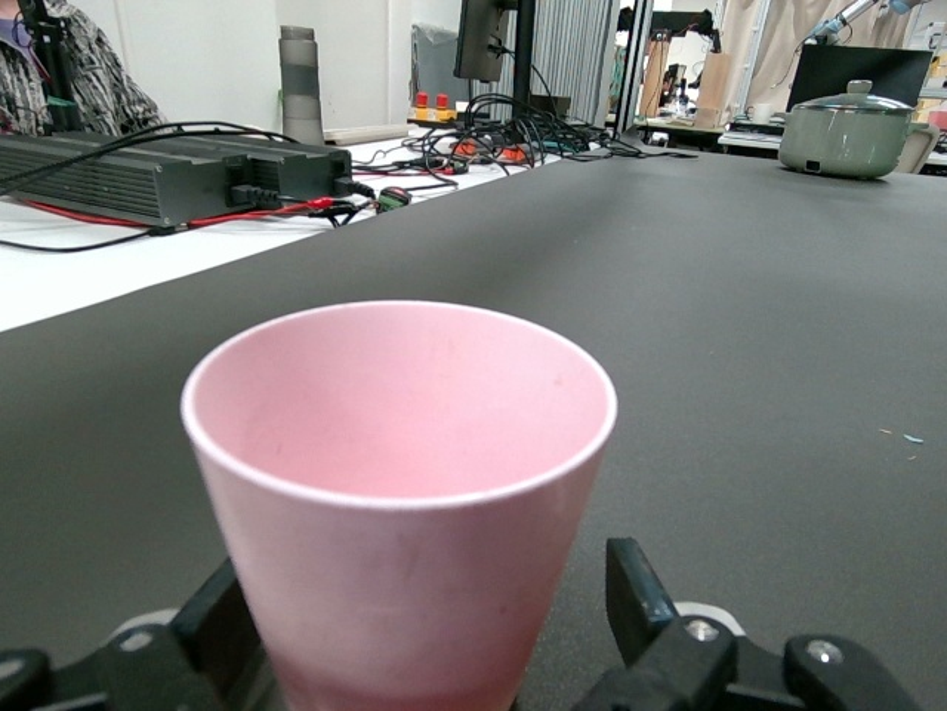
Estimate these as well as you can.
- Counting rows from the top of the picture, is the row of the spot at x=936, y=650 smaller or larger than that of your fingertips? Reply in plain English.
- The row number is larger for the spot at x=936, y=650.
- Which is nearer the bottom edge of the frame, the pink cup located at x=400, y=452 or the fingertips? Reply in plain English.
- The fingertips are nearer the bottom of the frame than the pink cup located at x=400, y=452.
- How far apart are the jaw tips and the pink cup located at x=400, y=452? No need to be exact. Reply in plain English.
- The separation between the fingertips and the pink cup located at x=400, y=452 measures 0.04 metres.
